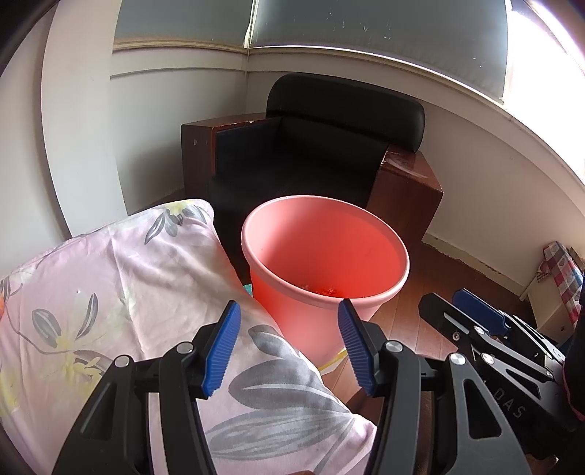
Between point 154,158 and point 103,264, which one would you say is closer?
point 103,264

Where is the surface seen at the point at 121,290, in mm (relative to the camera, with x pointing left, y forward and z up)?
(204, 212, -51)

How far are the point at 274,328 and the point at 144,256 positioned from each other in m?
0.199

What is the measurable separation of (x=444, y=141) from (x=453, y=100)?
240 mm

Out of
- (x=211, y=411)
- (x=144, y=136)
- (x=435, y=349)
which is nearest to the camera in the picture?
(x=211, y=411)

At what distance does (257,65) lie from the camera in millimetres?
1082

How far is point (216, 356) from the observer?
77 mm

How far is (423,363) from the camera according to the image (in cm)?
6.7

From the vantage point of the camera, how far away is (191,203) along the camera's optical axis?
33.5 centimetres

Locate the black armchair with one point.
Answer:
(322, 146)

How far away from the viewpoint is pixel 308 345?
0.280 meters

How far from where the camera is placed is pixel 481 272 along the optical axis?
3.600 ft

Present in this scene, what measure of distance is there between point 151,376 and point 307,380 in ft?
0.461

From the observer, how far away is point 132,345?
0.167 metres

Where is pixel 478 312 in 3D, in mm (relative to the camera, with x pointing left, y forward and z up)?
(-148, 126, -51)

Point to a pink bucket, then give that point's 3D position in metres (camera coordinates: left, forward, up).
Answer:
(325, 256), at (-0.064, 0.412, -0.015)

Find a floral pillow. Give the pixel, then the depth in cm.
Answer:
[121, 292], 20.9 cm

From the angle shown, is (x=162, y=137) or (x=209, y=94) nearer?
(x=162, y=137)

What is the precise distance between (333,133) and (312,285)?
789 mm

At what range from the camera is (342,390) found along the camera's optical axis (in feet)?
1.921
